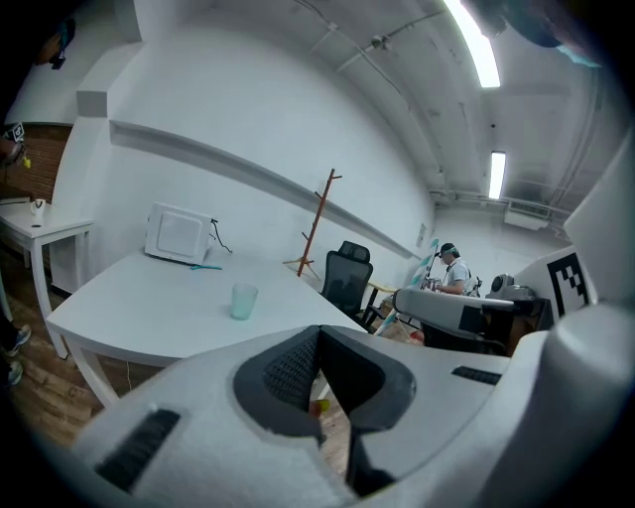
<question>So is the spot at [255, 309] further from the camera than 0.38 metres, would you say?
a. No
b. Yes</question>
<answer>b. Yes</answer>
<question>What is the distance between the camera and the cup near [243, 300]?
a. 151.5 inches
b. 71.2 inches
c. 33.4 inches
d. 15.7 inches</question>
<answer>d. 15.7 inches</answer>
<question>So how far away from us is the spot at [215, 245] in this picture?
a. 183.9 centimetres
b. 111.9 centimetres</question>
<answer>b. 111.9 centimetres</answer>
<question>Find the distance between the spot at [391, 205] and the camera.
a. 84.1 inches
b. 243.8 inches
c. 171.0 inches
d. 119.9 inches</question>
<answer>a. 84.1 inches</answer>
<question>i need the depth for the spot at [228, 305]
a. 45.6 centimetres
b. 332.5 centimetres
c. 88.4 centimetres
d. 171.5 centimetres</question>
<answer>a. 45.6 centimetres</answer>
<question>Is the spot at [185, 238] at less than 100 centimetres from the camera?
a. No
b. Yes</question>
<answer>b. Yes</answer>
